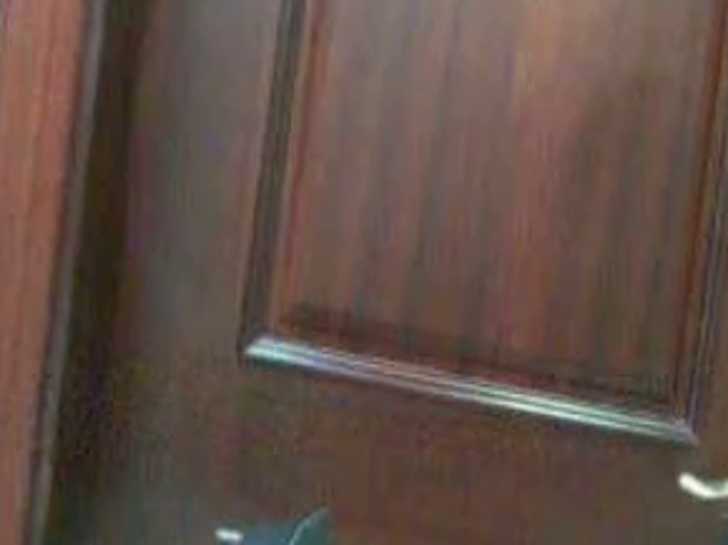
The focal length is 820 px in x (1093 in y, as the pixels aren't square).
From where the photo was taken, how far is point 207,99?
2.562 ft

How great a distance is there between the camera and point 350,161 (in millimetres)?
779

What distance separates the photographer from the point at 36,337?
26.96 inches

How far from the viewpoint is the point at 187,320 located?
785 millimetres

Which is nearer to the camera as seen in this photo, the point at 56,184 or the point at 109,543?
the point at 56,184

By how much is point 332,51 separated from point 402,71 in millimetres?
66

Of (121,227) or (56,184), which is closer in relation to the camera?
(56,184)

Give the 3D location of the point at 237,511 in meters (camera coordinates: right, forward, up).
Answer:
(-0.114, 0.781, -0.163)

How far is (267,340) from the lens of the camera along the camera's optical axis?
0.782 metres

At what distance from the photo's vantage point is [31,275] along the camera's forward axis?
683 mm

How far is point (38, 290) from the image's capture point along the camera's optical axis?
2.242 ft

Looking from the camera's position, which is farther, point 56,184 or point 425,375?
point 425,375

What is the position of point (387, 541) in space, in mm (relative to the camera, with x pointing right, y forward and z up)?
(23, 777, -188)

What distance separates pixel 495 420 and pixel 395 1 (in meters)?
0.309

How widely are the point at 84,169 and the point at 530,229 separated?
0.386 meters

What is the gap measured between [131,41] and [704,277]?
547mm

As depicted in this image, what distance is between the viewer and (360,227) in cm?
77.9

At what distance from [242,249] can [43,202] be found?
0.171 m

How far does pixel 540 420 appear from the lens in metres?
0.766

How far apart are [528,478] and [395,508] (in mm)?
126

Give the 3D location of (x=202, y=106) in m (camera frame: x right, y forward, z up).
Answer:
(-0.145, 0.780, 0.113)
